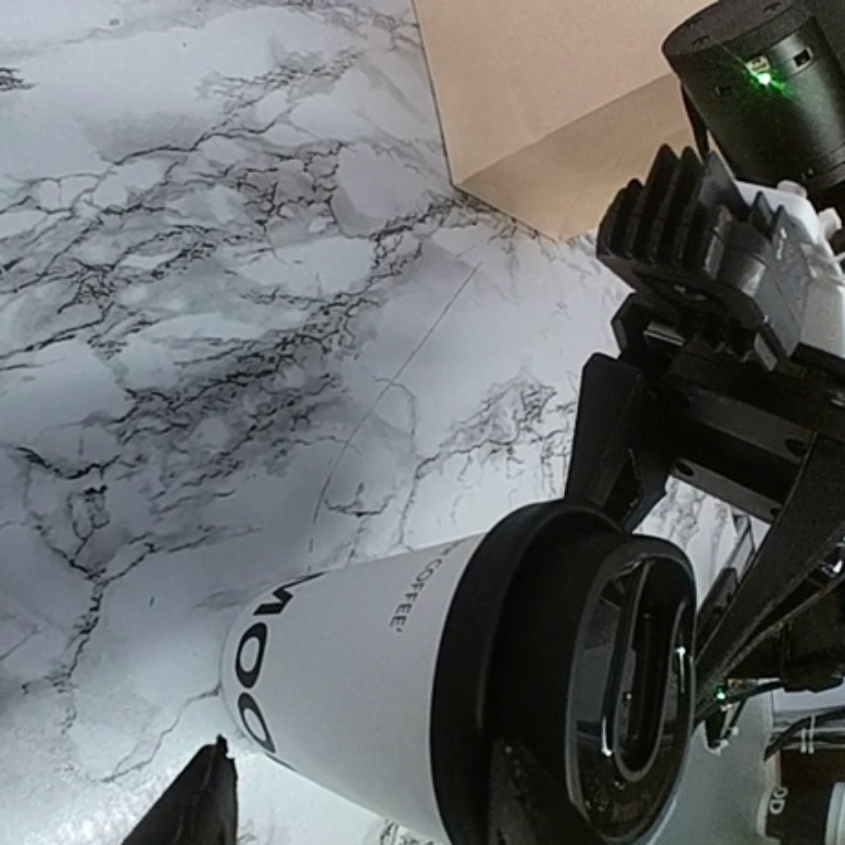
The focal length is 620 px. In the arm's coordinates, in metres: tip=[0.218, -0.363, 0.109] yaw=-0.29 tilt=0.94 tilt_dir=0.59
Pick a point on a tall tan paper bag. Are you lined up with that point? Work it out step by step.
Tall tan paper bag: at (558, 96)
Going straight down, the gripper lands at: (139, 696)
Offset right in the picture ~ 0.157 m
Offset up in the picture ~ 0.271 m
Picture right, in the arm's axes = (cos(yaw), sin(yaw)) = (cos(-0.29), sin(-0.29)) = (0.958, -0.286)
Picture up, in the arm's axes = (-sin(yaw), cos(yaw)) = (0.286, 0.958)
Move = offset right * picture right + offset up * picture up = 0.157 * (0.958, -0.286) + 0.271 * (0.286, 0.958) = (0.228, 0.215) m
Goal = tip + move = (0.218, -0.363) + (0.228, 0.215) = (0.446, -0.148) m
Length of the move = sqrt(0.228**2 + 0.215**2) = 0.313 m
Lined up (within 0.02 m)? 0.313 >= 0.02, so no
